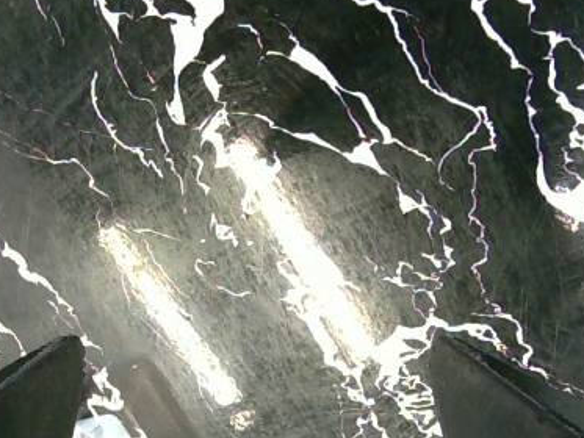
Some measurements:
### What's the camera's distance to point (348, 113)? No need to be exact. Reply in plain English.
19 cm, roughly.

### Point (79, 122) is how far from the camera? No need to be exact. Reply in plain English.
Its depth is about 21 cm.

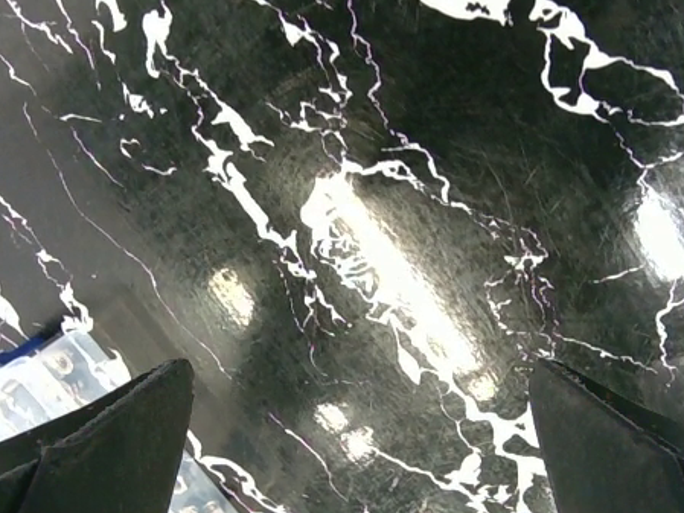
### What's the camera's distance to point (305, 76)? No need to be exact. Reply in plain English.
19 cm, roughly.

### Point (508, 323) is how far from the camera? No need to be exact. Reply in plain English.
Its depth is about 20 cm.

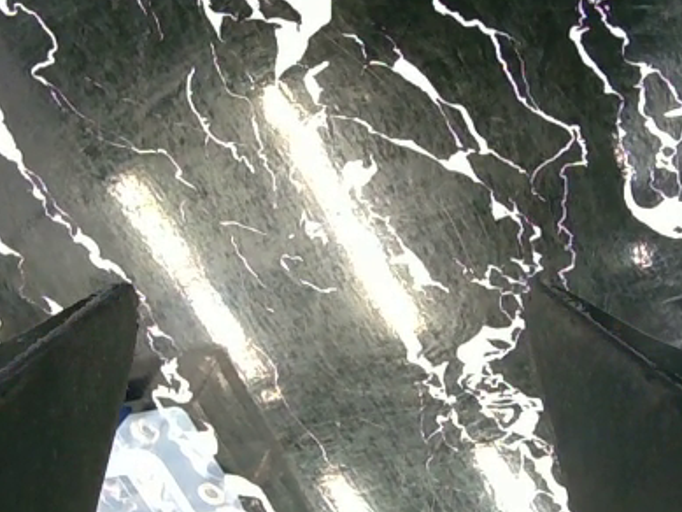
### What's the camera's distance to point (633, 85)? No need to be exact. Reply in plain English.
19 cm, roughly.

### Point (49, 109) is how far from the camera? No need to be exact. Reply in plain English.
Its depth is about 24 cm.

